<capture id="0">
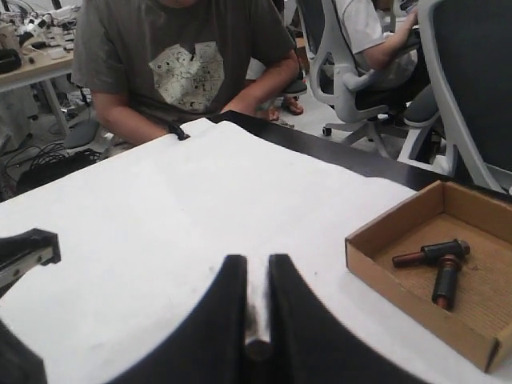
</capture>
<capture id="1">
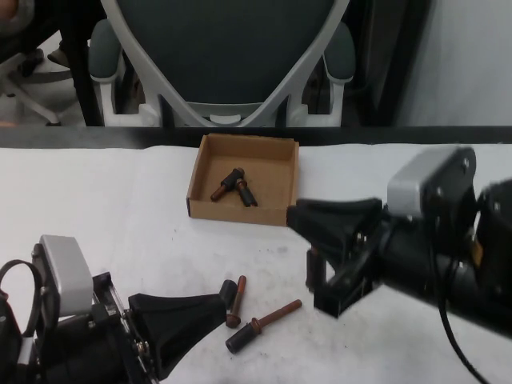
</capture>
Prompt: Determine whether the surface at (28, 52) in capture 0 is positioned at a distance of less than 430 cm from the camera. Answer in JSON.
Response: {"estimate": true}

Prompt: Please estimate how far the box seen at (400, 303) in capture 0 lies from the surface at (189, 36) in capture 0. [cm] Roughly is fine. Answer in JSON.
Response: {"estimate_cm": 80}

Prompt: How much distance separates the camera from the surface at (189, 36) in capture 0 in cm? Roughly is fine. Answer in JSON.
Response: {"estimate_cm": 95}

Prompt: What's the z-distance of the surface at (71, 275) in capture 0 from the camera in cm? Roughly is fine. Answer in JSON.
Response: {"estimate_cm": 47}

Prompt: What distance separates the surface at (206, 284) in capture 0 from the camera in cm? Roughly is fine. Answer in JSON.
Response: {"estimate_cm": 42}

